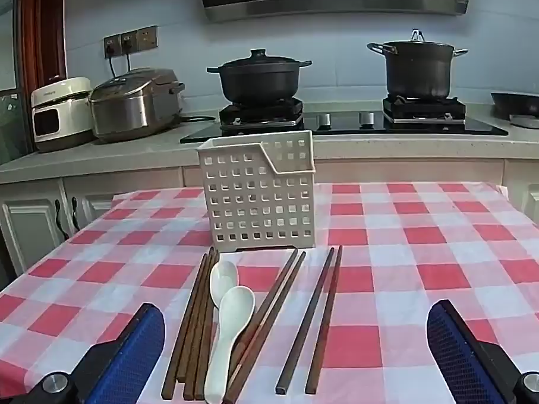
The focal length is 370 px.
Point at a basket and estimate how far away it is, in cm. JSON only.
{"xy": [256, 179], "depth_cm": 46.2}
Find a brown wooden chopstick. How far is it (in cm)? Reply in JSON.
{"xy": [282, 385], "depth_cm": 26.8}
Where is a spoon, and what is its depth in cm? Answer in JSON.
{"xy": [236, 311], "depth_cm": 35.2}
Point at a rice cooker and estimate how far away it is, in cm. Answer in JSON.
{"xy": [61, 114], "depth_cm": 101.7}
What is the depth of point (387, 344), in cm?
30.8
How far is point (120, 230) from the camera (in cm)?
60.8
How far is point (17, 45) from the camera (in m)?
1.115
